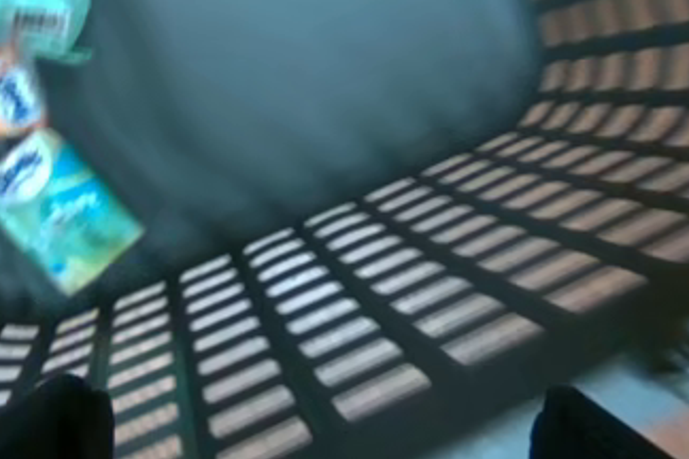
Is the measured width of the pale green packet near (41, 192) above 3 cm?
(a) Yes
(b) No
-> (a) Yes
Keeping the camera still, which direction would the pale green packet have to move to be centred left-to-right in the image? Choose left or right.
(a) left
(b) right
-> (b) right
